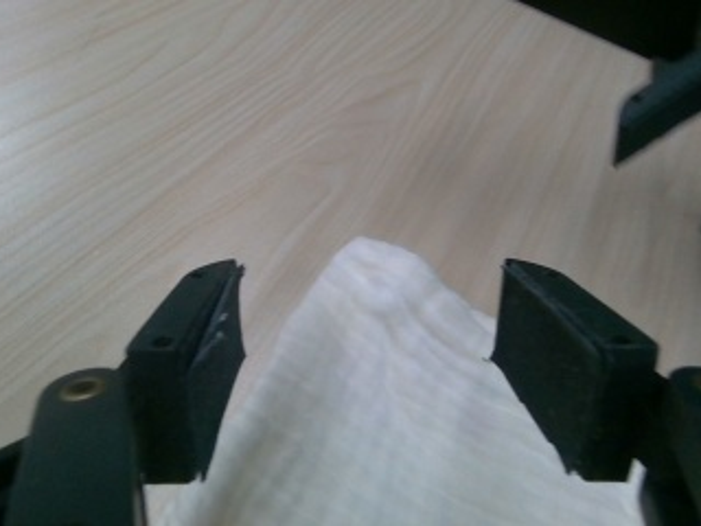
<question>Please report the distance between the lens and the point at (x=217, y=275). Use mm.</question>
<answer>89 mm, roughly.</answer>
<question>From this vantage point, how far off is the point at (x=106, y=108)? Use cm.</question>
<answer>Estimated at 23.7 cm.</answer>
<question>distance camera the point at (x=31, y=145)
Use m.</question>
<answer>Depth: 0.212 m.</answer>
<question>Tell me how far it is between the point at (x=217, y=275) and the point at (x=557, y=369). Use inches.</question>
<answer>2.4 in or so.</answer>
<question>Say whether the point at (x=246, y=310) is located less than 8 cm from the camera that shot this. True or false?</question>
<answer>false</answer>
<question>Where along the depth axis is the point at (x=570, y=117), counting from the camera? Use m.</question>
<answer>Approximately 0.333 m.</answer>
